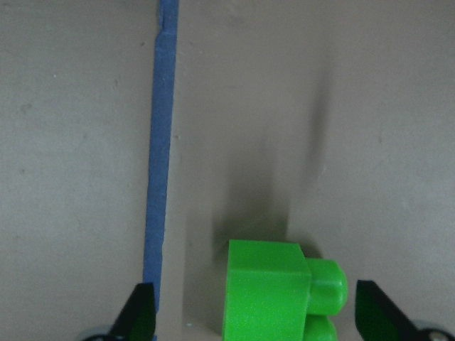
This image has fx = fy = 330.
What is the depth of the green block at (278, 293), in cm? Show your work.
True span ≈ 5.8 cm
Edges: (226, 290), (346, 297)
Span in the image = sqrt((346 - 226)^2 + (297 - 290)^2) = 120 px
Depth = focal length * true span / span in the image = 330 * 5.8 / 120 = 15.9 cm
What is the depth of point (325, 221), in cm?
17.5
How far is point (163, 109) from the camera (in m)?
0.161
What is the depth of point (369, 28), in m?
0.151
